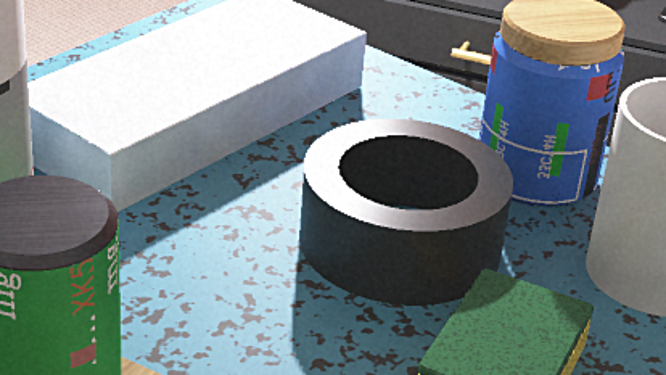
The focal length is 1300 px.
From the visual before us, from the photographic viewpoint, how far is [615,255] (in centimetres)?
70.0

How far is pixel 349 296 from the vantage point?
27.35 inches

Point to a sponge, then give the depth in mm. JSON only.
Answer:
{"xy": [504, 358], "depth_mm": 622}

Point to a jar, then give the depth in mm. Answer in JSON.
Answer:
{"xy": [552, 95], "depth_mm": 734}

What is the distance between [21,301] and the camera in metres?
0.51

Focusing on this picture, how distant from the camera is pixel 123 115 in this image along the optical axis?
754mm

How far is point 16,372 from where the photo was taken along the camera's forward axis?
1.737ft

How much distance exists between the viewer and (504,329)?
2.099ft

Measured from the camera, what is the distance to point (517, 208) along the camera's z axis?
2.553ft
